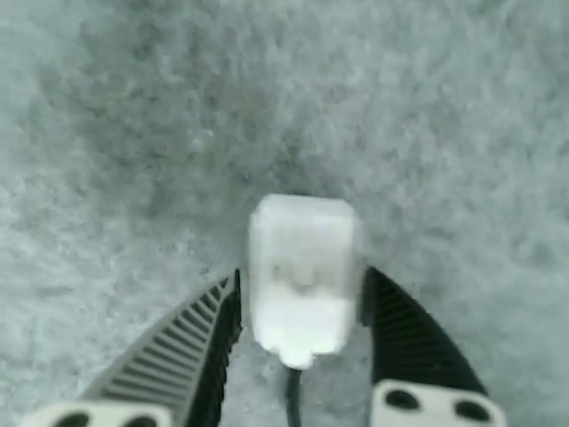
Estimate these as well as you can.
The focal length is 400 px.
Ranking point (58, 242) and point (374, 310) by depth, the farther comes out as point (58, 242).
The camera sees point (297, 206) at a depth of 11.3 centimeters.
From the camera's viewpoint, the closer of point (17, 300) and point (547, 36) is point (547, 36).
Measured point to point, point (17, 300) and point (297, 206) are 12.8 centimeters apart.
